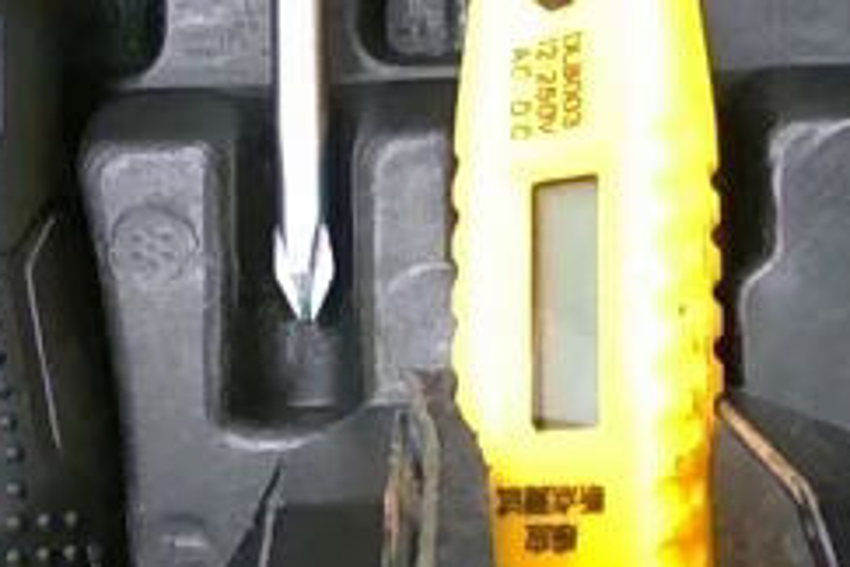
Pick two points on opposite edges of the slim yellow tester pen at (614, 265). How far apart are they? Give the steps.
True size ≈ 1.8 cm
Endpoints: (457, 268), (723, 263)
Apparent size = √((723 - 457)² + (268 - 263)²) = 266 px
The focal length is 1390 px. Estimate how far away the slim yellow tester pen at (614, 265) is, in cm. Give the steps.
Distance = focal length × true size / apparent size = 1390 × 1.8 / 266 = 9.4 cm
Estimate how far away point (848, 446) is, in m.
0.08
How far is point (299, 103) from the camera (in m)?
0.11
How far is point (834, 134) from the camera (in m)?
0.11
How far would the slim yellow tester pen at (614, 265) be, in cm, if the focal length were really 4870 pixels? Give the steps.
Distance = focal length × true size / apparent size = 4870 × 1.8 / 266 = 33.0 cm
